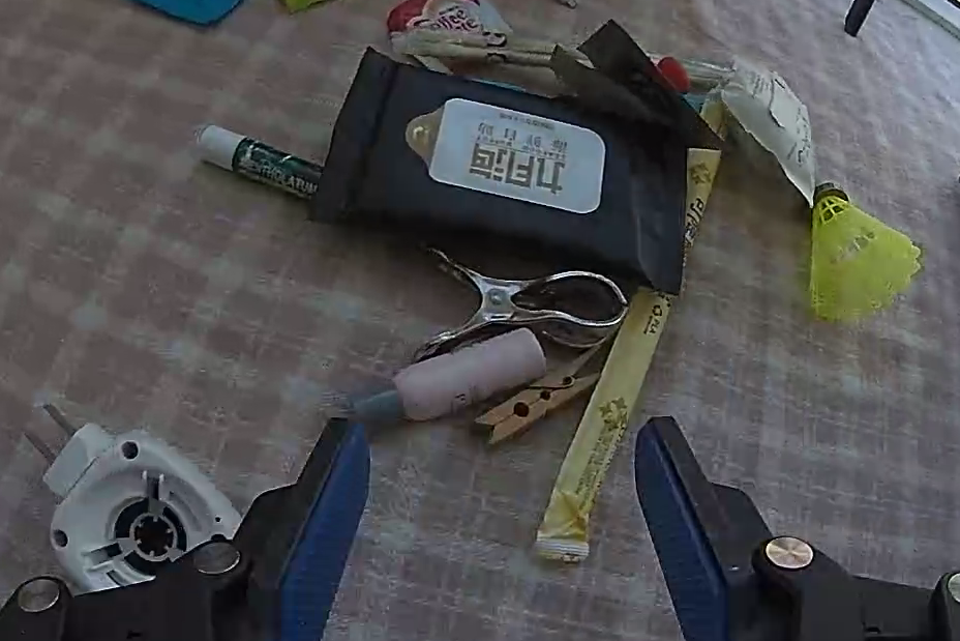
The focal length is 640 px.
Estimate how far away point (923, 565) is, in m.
0.239
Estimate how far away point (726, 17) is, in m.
0.403
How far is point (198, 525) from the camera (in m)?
0.152
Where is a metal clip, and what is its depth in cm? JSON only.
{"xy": [543, 297], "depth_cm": 23.9}
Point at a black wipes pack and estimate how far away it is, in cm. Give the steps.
Position in the image: (513, 174)
Opposite edges: (334, 132), (684, 208)
Apparent size = √((684 − 334)² + (208 − 132)²) = 358 px
True size ≈ 14.6 cm
Depth = focal length × true size / apparent size = 640 × 14.6 / 358 = 26.1 cm
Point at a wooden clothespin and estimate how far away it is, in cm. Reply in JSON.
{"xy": [538, 396], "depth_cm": 22.7}
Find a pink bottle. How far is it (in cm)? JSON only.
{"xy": [471, 376], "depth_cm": 21.9}
